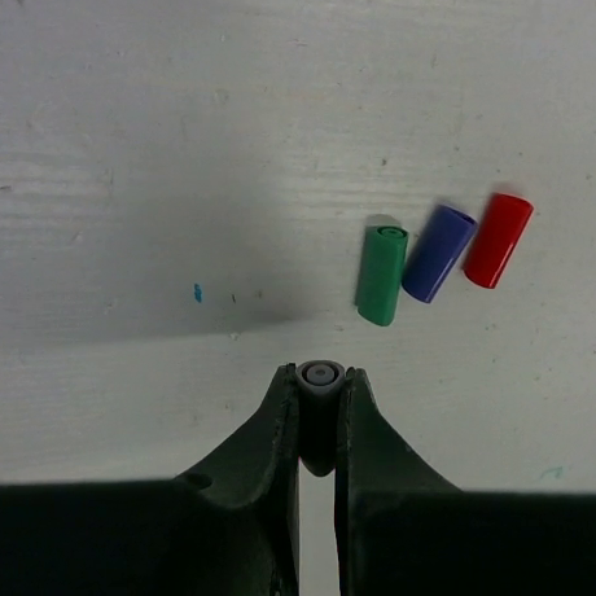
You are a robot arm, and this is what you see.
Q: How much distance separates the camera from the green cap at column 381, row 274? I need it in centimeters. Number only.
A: 15.6
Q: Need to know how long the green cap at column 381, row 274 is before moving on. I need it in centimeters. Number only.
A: 3.2
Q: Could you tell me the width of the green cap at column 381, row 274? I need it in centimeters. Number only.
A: 1.3
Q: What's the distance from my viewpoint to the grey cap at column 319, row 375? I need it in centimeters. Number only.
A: 13.5
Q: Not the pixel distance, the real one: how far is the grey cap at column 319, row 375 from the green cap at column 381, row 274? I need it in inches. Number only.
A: 1.5
